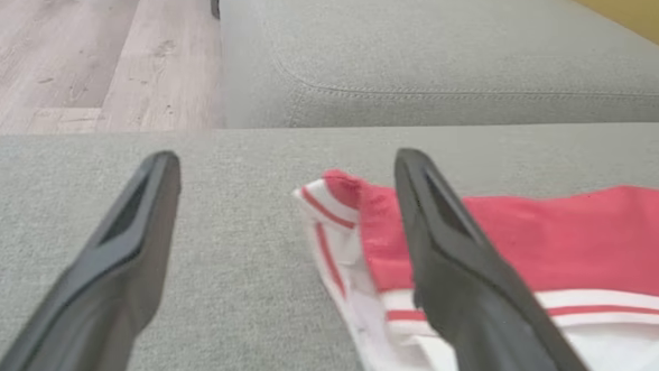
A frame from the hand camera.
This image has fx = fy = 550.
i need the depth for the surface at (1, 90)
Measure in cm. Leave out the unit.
114.2
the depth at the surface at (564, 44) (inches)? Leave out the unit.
25.7
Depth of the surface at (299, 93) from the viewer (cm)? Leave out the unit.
55.0
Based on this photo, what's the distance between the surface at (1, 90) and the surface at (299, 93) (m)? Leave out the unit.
0.924
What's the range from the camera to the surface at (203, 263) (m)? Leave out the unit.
0.242
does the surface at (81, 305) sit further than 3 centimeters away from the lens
yep
